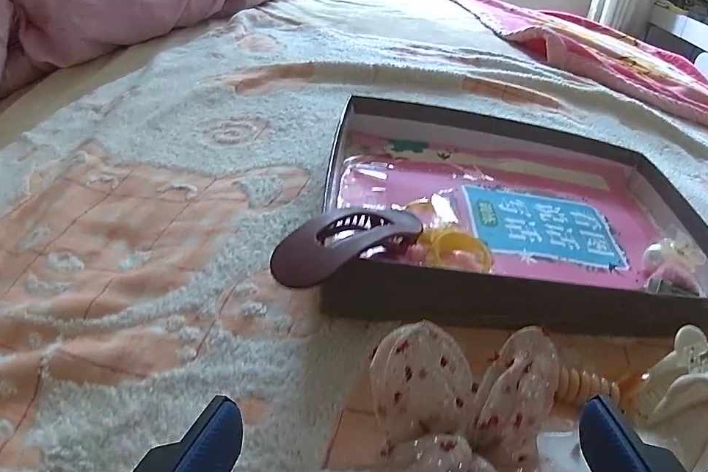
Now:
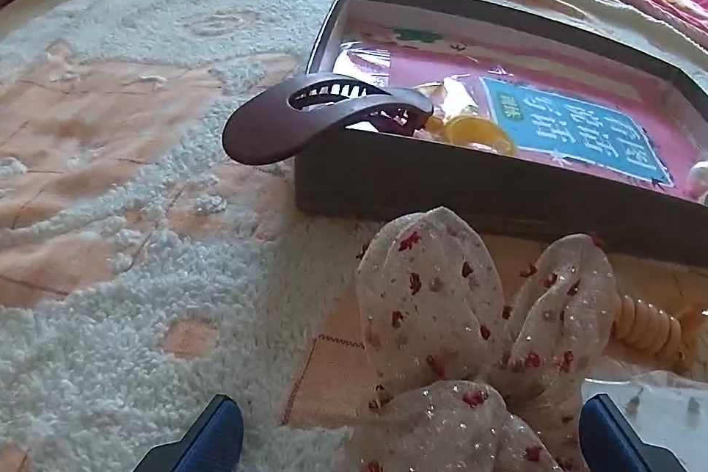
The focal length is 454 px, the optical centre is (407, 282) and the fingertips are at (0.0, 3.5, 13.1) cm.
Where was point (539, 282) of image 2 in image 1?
[501, 364]
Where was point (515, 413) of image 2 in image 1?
[482, 455]
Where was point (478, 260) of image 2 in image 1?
[452, 354]
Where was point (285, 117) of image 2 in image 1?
[315, 252]
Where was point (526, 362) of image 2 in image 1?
[489, 422]
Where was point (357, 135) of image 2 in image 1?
[367, 262]
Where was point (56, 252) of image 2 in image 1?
[130, 343]
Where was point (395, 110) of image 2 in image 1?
[394, 237]
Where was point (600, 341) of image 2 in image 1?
[545, 406]
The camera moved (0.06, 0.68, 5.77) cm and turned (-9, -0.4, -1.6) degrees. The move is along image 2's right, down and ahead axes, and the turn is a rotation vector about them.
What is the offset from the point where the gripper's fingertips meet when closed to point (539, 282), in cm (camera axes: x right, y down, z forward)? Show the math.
Same point in image 1: (501, 364)
Lens distortion: small
With the camera's turn undone = (501, 364) rotated by (9, 0.4, 1.6) degrees = (501, 294)
Disparity in x = 501 − 539 = -38 px
Pixels from centre = 501 − 407 = 94 px
Depth = (focal length × move right − pixels from centre × move ahead) / disparity = (454 × 0.06 − 94 × 5.77) / (-38) = (27.24 − 542.38) / (-38) = -515.14 / (-38) = 13.6 cm
Right of the camera = (x − centre x) × depth / focal length = (539 − 407) × 13.6 / 454 = 4.0 cm
Down from the camera = (y − centre y) × depth / focal length = (282 − 282) × 13.6 / 454 = 0.0 cm
From the fingertips = (right, down, depth) − fingertips = (4.0, 0.0, 13.6) − (0.0, 3.5, 13.1) = (4.0, -3.5, 0.5) cm
Is that point where the fingertips would close? no
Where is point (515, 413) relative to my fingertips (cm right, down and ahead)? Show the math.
Same point in image 1: (482, 455)
Lens distortion: small
With the camera's turn undone = (482, 455) rotated by (9, 0.4, 1.6) degrees = (478, 379)
Disparity in x = 478 − 515 = -37 px
Pixels from centre = 478 − 407 = 71 px
Depth = (focal length × move right − pixels from centre × move ahead) / disparity = (454 × 0.06 − 71 × 5.77) / (-37) = (27.24 − 409.67) / (-37) = -382.43 / (-37) = 10.3 cm
Right of the camera ≈ 2.6 cm
Down from the camera ≈ 3.2 cm
From the fingertips = (right, down, depth) − fingertips = (2.6, 3.2, 10.3) − (0.0, 3.5, 13.1) = (2.6, -0.3, -2.8) cm
Is that point where the fingertips would close? maybe
